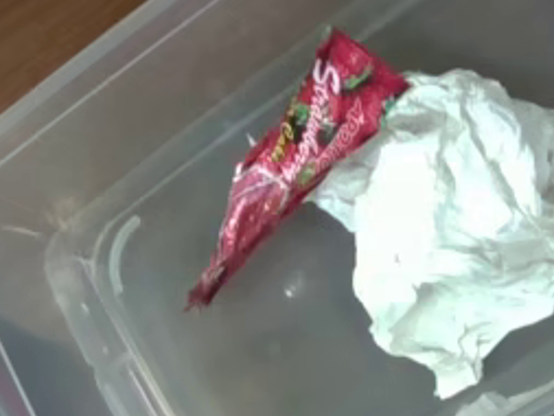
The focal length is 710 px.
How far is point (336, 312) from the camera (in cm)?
32.4
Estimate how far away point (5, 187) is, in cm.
28.4
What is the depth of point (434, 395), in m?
0.310
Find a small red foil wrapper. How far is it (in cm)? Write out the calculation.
Pixel: (331, 119)
Edges: (199, 305), (372, 54)
Apparent size = sqrt((372 - 199)^2 + (305 - 54)^2) = 305 px
True size ≈ 13.3 cm
Distance from the camera = focal length * true size / apparent size = 710 * 13.3 / 305 = 31.0 cm
